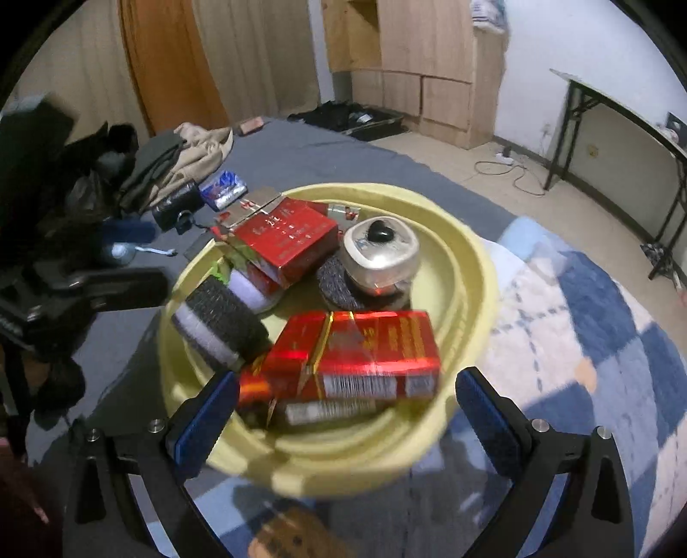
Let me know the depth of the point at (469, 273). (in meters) Roughly 0.206 m from the viewpoint.
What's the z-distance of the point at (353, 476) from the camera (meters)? Roughly 0.122 m from the viewpoint.
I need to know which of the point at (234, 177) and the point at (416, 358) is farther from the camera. The point at (234, 177).
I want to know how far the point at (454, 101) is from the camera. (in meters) The point at (454, 101) sits about 1.301 m away.
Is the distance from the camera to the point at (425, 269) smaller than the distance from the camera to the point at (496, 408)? nope
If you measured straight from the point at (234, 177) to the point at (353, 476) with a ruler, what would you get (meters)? Just about 0.432 m.
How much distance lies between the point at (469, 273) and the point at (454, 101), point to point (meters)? approx 1.784 m
